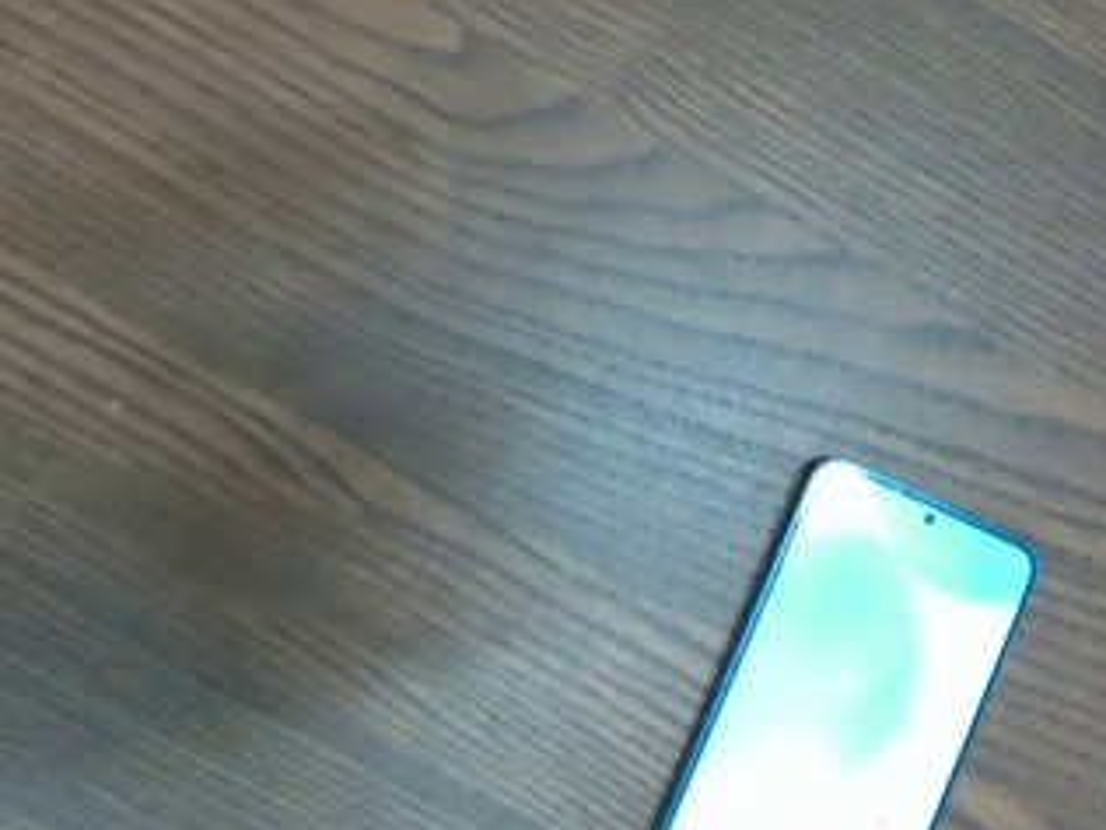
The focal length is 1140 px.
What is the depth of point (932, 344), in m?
0.347
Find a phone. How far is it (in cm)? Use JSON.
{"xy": [880, 625], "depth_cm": 33.5}
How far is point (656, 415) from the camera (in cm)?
33.8
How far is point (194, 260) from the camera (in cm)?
32.7
